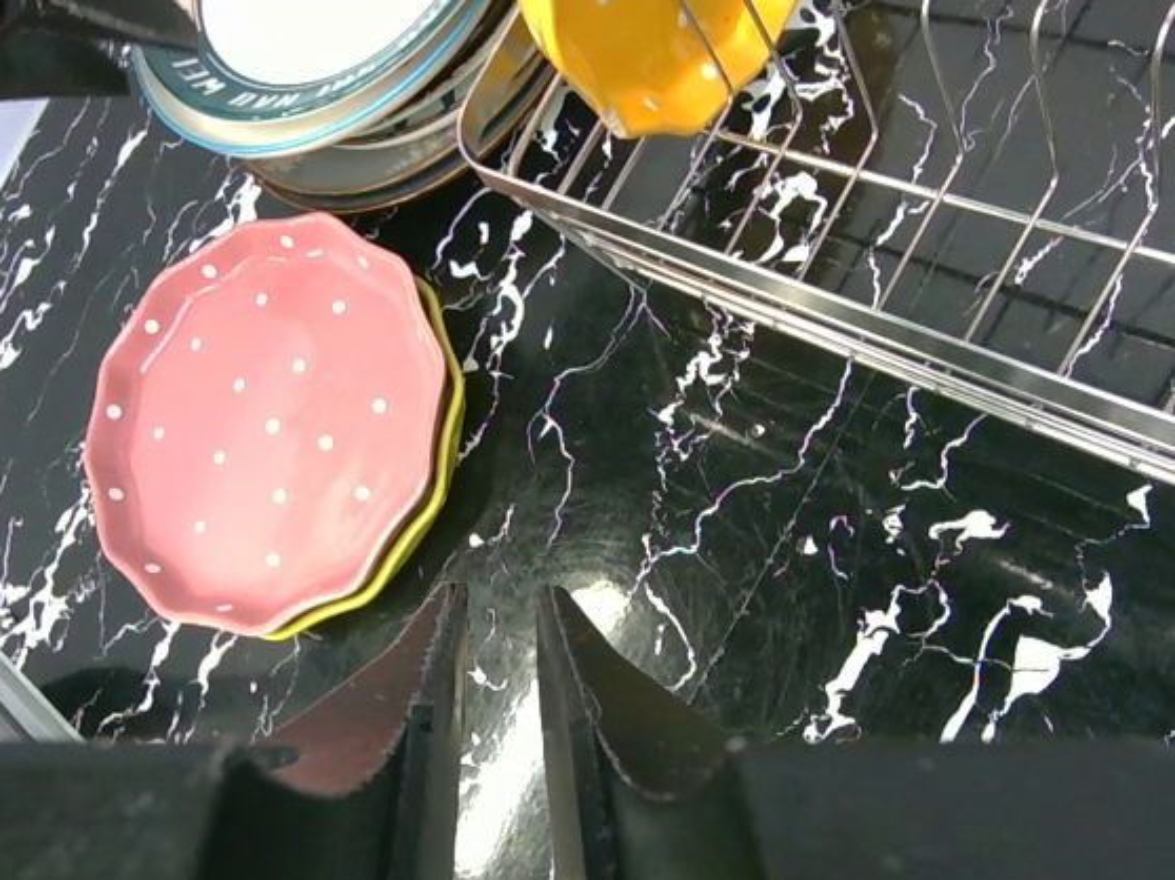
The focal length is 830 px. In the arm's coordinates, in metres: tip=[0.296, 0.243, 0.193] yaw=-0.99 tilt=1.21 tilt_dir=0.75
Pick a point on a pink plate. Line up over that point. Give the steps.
Pink plate: at (260, 445)
Where the gripper would land: (711, 679)
Gap right in the image ≈ -0.195 m
Gap up in the image ≈ 0.113 m
Image right, in the arm's axes = (cos(yaw), sin(yaw)) = (cos(-0.99), sin(-0.99)) = (0.549, -0.836)
Image up, in the arm's axes = (-sin(yaw), cos(yaw)) = (0.836, 0.549)
Move = gap right × image right + gap up × image up = -0.195 × (0.549, -0.836) + 0.113 × (0.836, 0.549) = (-0.013, 0.225) m
New position = tip + move = (0.296, 0.243) + (-0.013, 0.225) = (0.283, 0.468) m
Distance to move = √((-0.013)² + 0.225²) = 0.225 m
Lined up already (within 0.02 m)? 0.225 ≥ 0.02, so no
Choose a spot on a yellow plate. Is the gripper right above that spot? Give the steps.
Yellow plate: at (624, 45)
Where the gripper would land: (711, 679)
Gap right in the image ≈ 0.008 m (measured in the arm's xy plane; from this camera angle, the point appears left of the landing spot)
Gap up in the image ≈ 0.204 m
Image right, in the arm's axes = (cos(yaw), sin(yaw)) = (cos(-0.99), sin(-0.99)) = (0.549, -0.836)
Image up, in the arm's axes = (-sin(yaw), cos(yaw)) = (0.836, 0.549)
Move = gap right × image right + gap up × image up = 0.008 × (0.549, -0.836) + 0.204 × (0.836, 0.549) = (0.175, 0.105) m
New position = tip + move = (0.296, 0.243) + (0.175, 0.105) = (0.471, 0.348) m
Distance to move = √(0.175² + 0.105²) = 0.204 m
Lined up (within 0.02 m)? 0.204 ≥ 0.02, so no
